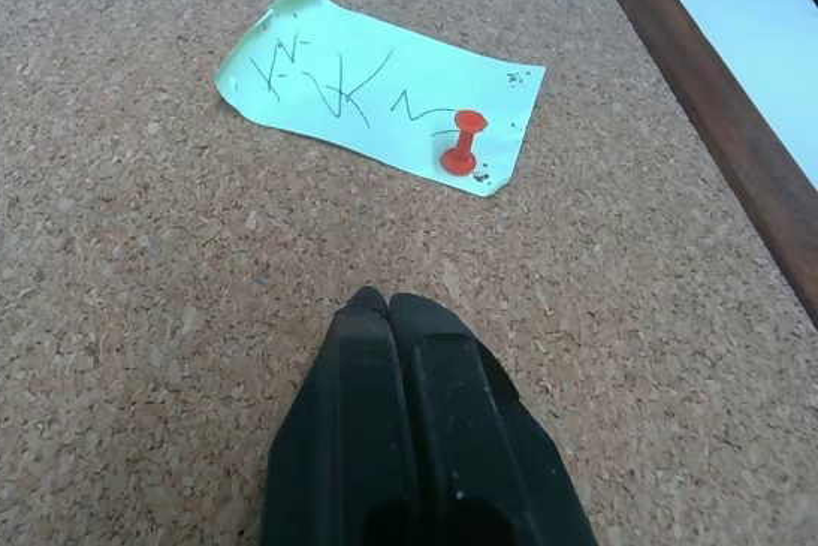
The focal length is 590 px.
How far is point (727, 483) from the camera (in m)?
0.095
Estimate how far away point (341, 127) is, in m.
0.140
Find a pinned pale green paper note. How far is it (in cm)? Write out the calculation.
Location: (341, 77)
Opposite edges: (247, 34), (523, 126)
Apparent size = sqrt((523 - 247)**2 + (126 - 34)**2) = 291 px
Real size ~ 7.5 cm
Depth = focal length * real size / apparent size = 590 * 7.5 / 291 = 15.2 cm
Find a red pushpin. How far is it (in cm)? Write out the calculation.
Location: (456, 159)
Opposite edges: (454, 174), (475, 110)
Apparent size = sqrt((475 - 454)**2 + (174 - 110)**2) = 67 px
Real size ~ 1.5 cm
Depth = focal length * real size / apparent size = 590 * 1.5 / 67 = 13.2 cm
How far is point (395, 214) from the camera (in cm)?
12.5
